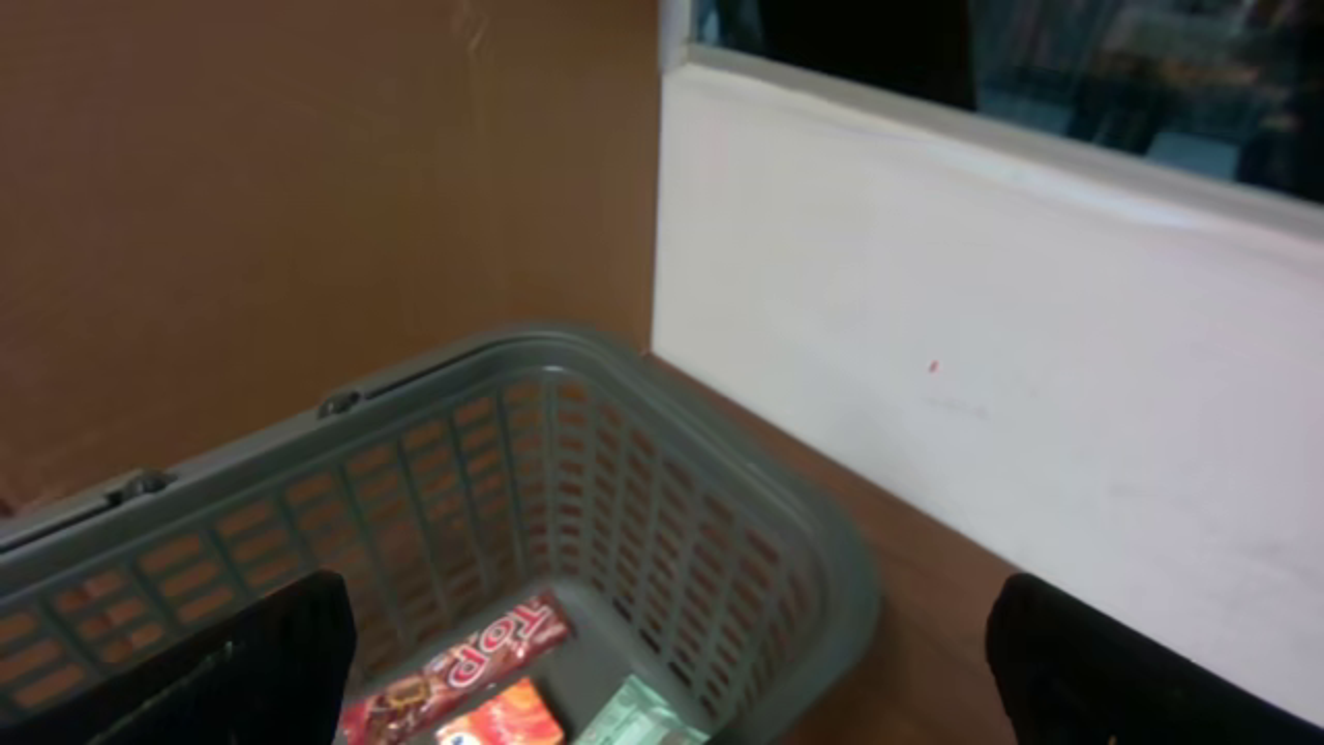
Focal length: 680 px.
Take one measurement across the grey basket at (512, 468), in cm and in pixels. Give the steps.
Actual size ≈ 39.6 cm
Opposite edges: (24, 520), (857, 539)
Size in pixels = √((857 − 24)² + (539 − 520)²) = 833 px
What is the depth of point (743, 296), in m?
0.759
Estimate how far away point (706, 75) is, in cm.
66.8
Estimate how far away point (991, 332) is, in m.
0.581
